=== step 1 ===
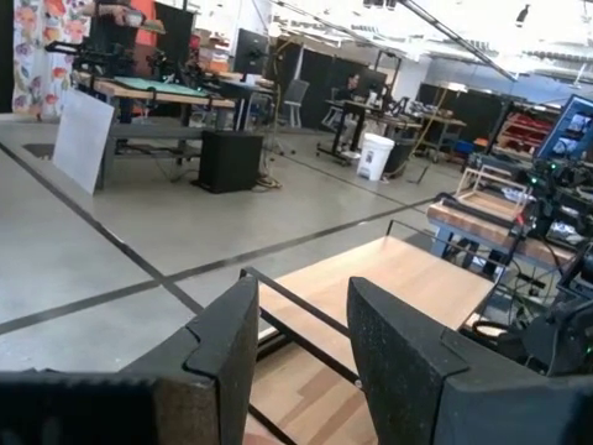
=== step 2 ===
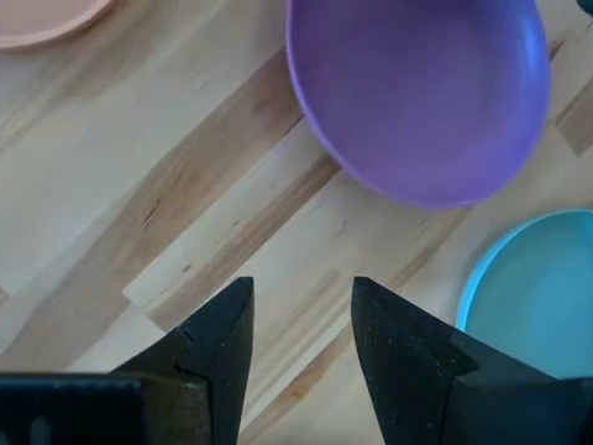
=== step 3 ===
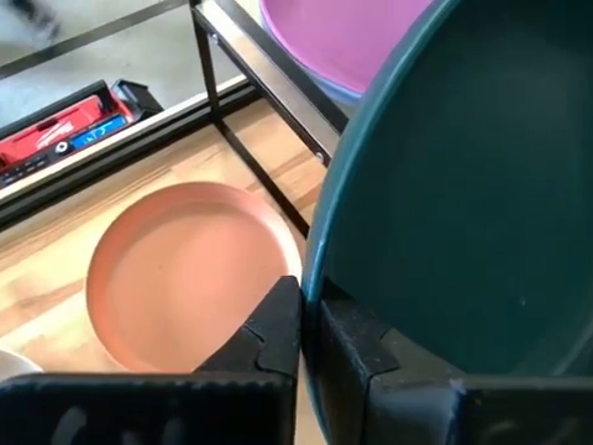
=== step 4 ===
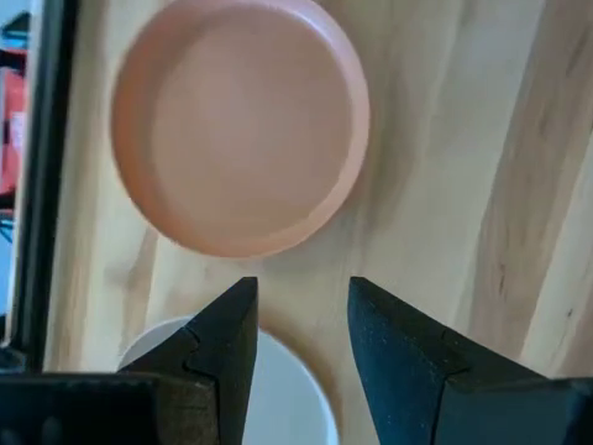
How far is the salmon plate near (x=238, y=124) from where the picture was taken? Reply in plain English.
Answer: The camera is 0.29 meters from the salmon plate near (x=238, y=124).
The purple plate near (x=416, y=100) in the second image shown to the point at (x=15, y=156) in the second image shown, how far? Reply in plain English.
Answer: I get 0.27 meters.
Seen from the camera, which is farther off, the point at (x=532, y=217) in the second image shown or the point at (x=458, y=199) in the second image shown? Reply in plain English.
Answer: Farther: the point at (x=532, y=217) in the second image shown
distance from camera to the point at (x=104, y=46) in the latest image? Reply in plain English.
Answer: Its depth is about 0.30 meters.
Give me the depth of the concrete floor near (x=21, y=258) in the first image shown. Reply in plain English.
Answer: That's 2.11 meters.
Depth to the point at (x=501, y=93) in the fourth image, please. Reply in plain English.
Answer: The point at (x=501, y=93) in the fourth image sits about 0.25 meters away.
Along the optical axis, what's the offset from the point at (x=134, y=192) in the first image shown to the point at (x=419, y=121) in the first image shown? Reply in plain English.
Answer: Estimated 2.06 meters.
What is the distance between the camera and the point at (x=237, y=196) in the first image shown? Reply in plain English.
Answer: Its depth is about 3.99 meters.
